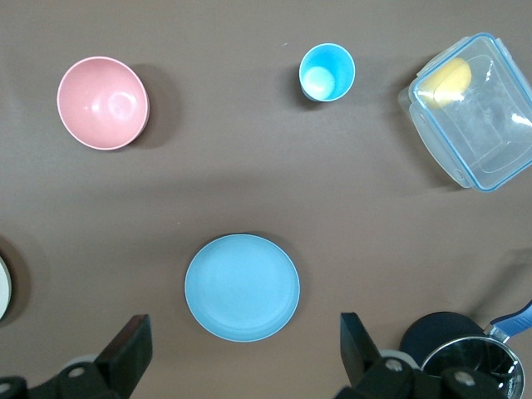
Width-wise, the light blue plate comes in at 203 mm.
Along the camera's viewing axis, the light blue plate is 581 mm out.
